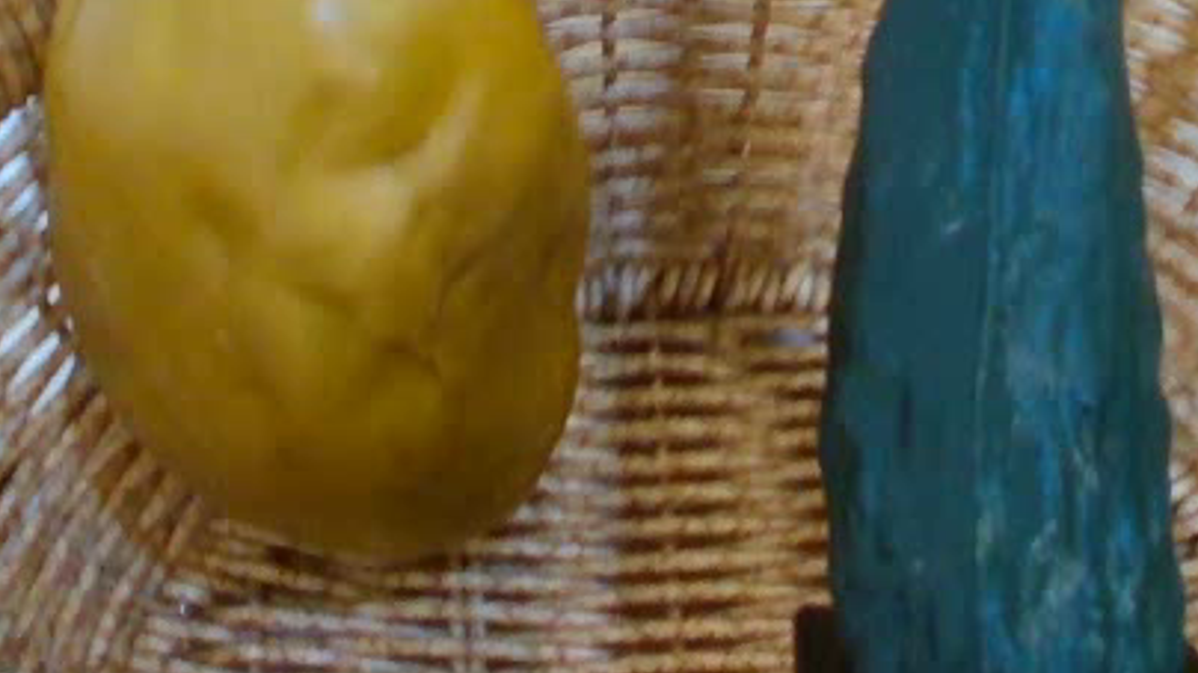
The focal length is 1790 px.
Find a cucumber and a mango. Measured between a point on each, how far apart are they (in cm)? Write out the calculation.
Cucumber: at (1003, 434), depth ~ 14.9 cm
Mango: at (318, 200), depth ~ 18.9 cm
Difference across the image ~ 6.9 cm
Depth difference = 18.9 - 14.9 = 4.0 cm
Total distance = sqrt(difference across the image**2 + depth difference**2) = sqrt(6.9**2 + 4.0**2) = 8.0 cm
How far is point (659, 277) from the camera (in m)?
0.270
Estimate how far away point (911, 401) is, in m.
0.153
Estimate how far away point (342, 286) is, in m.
0.194
